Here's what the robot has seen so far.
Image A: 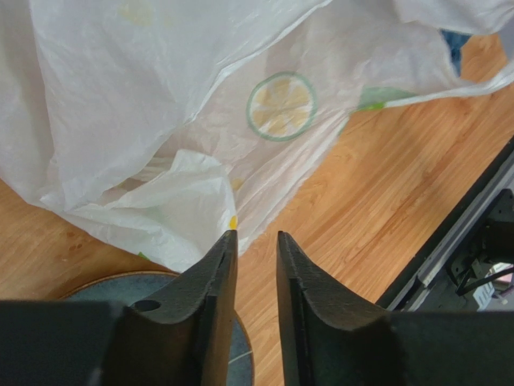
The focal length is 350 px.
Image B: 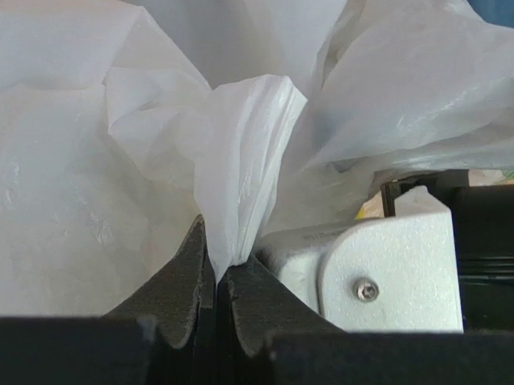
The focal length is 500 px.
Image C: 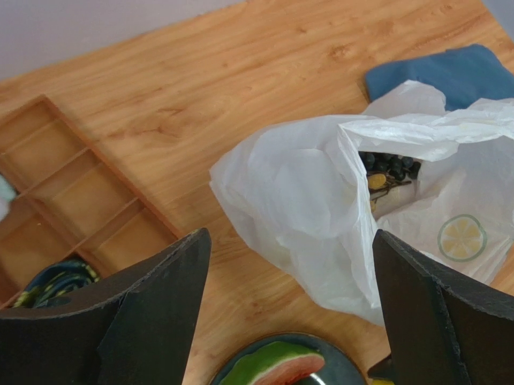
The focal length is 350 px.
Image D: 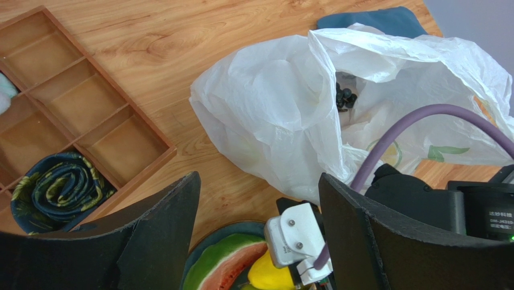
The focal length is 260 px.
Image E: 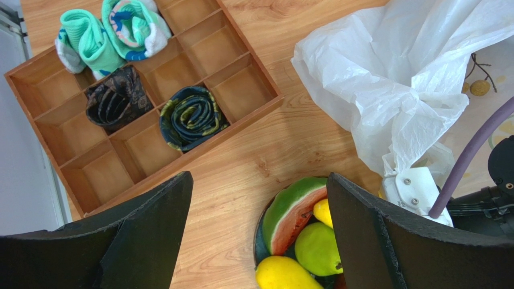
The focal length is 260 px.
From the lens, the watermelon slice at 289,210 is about 14 in away.
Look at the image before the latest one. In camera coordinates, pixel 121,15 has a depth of 17 in.
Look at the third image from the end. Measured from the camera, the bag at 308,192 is 11 in away.
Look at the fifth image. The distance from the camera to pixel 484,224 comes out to 10 in.
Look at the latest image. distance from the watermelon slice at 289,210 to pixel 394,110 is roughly 7 in
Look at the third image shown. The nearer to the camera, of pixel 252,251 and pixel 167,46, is pixel 252,251.
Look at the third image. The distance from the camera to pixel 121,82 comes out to 20 in.
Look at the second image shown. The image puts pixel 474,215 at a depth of 7 in.
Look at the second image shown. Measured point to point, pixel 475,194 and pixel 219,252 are 4 in apart.
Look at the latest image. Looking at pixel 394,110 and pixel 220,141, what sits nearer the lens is pixel 394,110.
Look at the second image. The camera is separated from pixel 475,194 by 7 in.
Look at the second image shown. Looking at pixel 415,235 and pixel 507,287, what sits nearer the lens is pixel 415,235.
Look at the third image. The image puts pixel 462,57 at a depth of 22 in.
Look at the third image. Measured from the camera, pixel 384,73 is 22 in away.
